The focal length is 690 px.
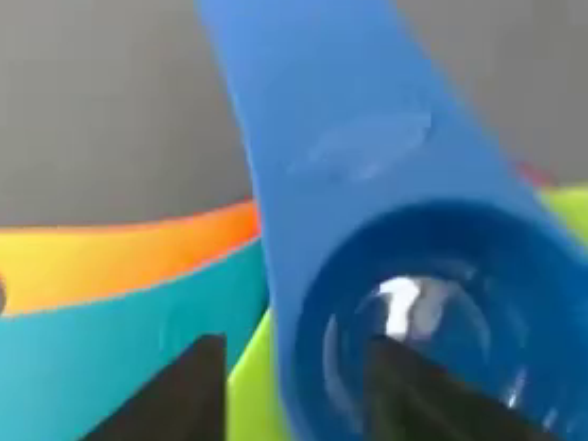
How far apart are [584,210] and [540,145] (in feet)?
0.277

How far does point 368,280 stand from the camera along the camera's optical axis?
125mm

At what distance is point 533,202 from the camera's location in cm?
11.6

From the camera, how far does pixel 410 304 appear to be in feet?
0.418

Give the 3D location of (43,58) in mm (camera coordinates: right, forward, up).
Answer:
(-73, 194, 47)

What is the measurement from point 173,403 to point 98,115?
13.3cm

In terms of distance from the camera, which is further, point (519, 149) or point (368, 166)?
point (519, 149)

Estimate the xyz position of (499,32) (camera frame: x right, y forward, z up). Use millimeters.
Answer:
(60, 209, 55)

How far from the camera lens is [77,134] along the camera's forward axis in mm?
192

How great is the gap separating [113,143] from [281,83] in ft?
0.287

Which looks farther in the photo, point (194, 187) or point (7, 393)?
point (194, 187)

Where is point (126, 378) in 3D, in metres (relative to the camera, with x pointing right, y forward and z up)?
(-0.030, 0.121, -0.028)

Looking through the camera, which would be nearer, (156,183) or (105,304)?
(105,304)

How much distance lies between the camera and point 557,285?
121 mm

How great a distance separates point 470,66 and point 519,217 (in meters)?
0.102

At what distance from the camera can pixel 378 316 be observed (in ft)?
0.415

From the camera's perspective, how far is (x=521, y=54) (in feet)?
0.683

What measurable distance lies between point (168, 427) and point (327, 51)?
0.075m

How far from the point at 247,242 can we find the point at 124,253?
25 mm

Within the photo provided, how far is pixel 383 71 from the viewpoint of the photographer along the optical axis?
4.78 inches

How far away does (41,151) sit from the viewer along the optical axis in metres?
0.190
